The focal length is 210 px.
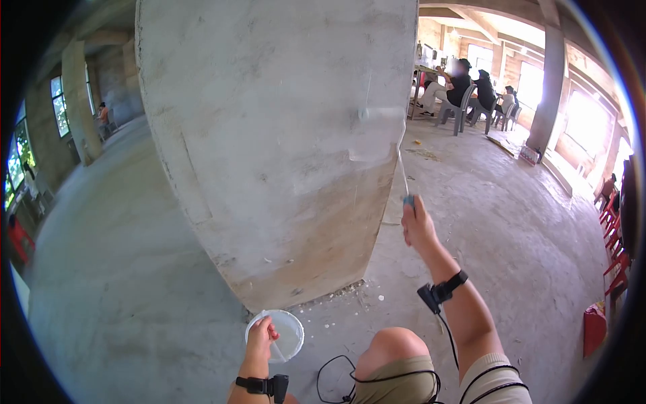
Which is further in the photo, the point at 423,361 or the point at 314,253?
the point at 314,253

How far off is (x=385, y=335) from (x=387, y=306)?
1.522 feet

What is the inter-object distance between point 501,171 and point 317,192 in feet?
8.58

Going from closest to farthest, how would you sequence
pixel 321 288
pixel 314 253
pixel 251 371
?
pixel 251 371 < pixel 314 253 < pixel 321 288

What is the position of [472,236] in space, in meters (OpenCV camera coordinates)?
(0.928, 0.184, 1.026)

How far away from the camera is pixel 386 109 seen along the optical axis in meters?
0.38

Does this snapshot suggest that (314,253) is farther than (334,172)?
Yes

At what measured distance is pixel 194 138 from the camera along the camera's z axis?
26.6 centimetres

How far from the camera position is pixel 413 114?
9.019 feet

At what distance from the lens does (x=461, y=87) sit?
6.859 feet

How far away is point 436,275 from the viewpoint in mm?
331

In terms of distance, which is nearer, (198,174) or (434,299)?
(198,174)

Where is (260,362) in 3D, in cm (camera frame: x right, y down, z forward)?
(-12.5, 32.1, 32.2)

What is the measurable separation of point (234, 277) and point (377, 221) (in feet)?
1.50

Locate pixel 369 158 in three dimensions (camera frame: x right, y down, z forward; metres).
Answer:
(0.105, -0.106, 0.445)

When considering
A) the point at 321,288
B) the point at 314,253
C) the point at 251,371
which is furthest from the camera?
the point at 321,288

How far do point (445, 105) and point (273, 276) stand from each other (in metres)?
3.21

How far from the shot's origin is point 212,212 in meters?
0.37

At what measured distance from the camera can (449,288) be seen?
0.997 ft

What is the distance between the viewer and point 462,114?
7.719 feet

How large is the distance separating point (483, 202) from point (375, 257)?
3.820 ft

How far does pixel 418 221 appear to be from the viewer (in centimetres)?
36.7

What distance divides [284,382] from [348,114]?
0.56 metres
